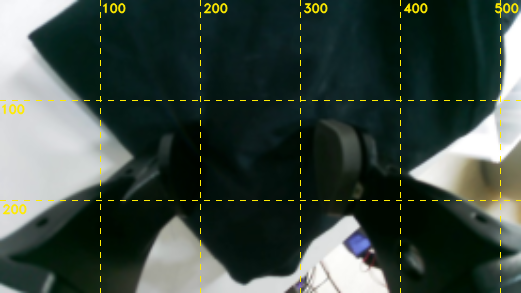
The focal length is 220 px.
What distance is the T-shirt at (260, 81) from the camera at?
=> approximately 10.5 centimetres
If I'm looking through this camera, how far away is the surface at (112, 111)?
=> approximately 9.6 centimetres
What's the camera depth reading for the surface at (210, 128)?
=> approximately 10.6 centimetres
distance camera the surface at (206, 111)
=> approximately 10.4 centimetres
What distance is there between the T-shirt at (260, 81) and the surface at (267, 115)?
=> approximately 1.6 centimetres
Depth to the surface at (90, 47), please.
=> approximately 8.8 centimetres
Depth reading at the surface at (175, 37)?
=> approximately 9.3 centimetres
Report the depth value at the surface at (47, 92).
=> approximately 10.4 centimetres
